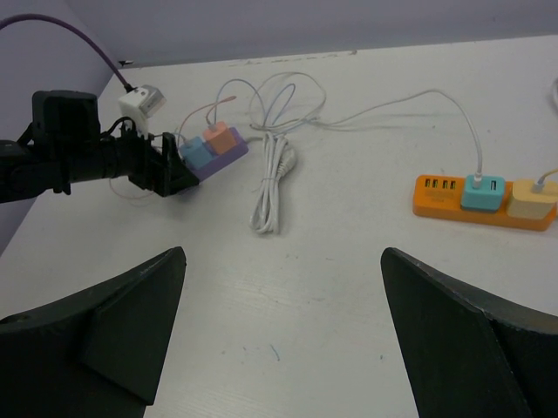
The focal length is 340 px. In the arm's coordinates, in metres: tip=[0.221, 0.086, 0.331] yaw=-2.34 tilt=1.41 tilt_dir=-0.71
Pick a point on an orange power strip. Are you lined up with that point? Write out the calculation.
Orange power strip: at (437, 199)
Going straight down, the gripper lands at: (371, 355)
Error right in the picture ≈ 0.108 m
Error up in the picture ≈ 0.179 m
Picture right, in the arm's axes = (cos(yaw), sin(yaw)) = (cos(-2.34), sin(-2.34)) = (-0.696, -0.718)
Picture up, in the arm's axes = (-sin(yaw), cos(yaw)) = (0.718, -0.696)
Move = error right · picture right + error up · picture up = 0.108 · (-0.696, -0.718) + 0.179 · (0.718, -0.696) = (0.053, -0.202) m
Goal = tip + move = (0.221, 0.086) + (0.053, -0.202) = (0.274, -0.116) m
Length of the move = √(0.053² + (-0.202)²) = 0.209 m
Lined up (within 0.02 m)? 0.209 ≥ 0.02, so no
